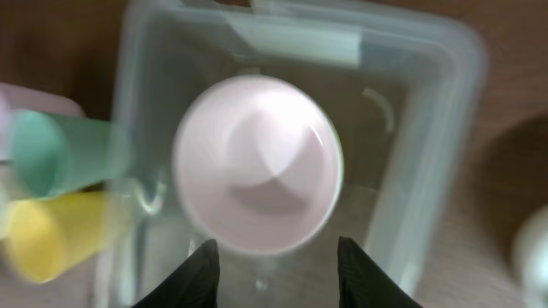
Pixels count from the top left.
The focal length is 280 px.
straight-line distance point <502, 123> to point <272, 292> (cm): 23.6
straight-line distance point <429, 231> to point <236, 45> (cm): 21.0
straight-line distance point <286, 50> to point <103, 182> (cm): 24.8
